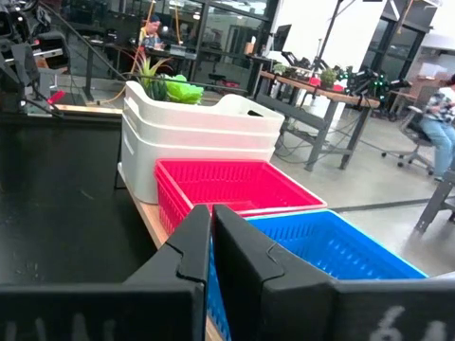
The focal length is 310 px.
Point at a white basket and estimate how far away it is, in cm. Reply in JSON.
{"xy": [237, 115], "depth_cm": 37.3}
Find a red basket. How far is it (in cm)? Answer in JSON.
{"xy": [247, 185], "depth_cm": 42.4}
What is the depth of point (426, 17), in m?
4.42
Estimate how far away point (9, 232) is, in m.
0.35
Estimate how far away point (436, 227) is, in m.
2.60
